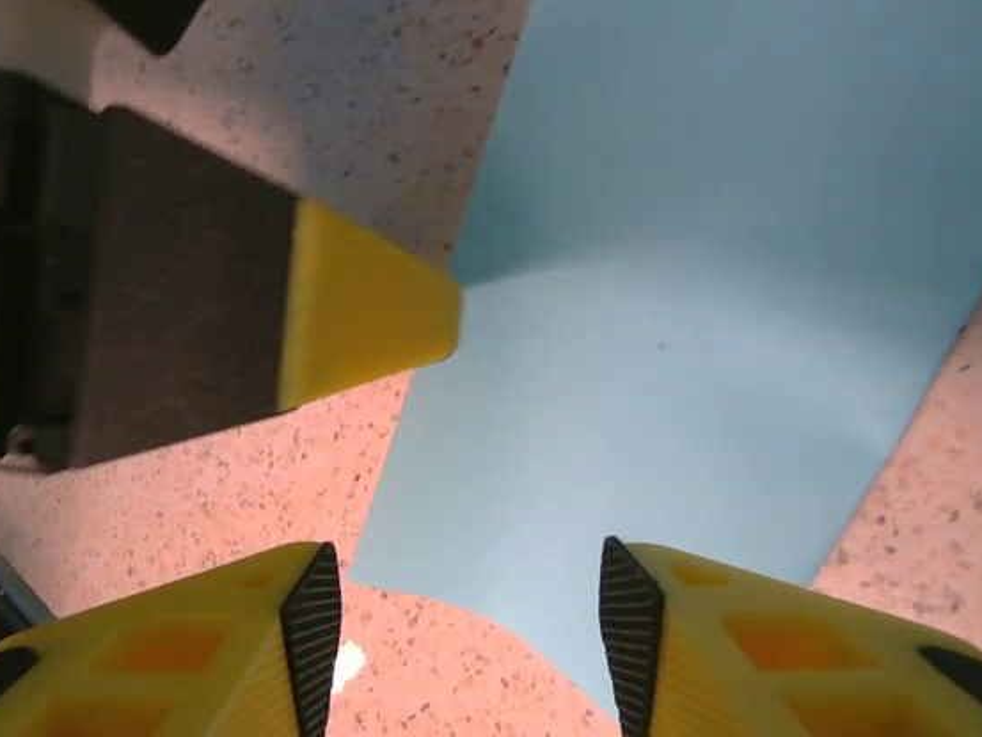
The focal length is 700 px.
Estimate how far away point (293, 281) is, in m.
0.112
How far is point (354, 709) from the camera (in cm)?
23.6
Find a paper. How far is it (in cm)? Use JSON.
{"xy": [748, 208], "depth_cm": 14.4}
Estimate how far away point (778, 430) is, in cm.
14.4
